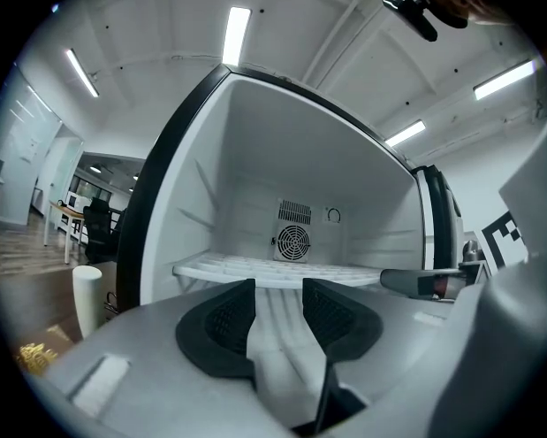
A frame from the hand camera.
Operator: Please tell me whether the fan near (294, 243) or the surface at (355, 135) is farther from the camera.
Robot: The fan near (294, 243)
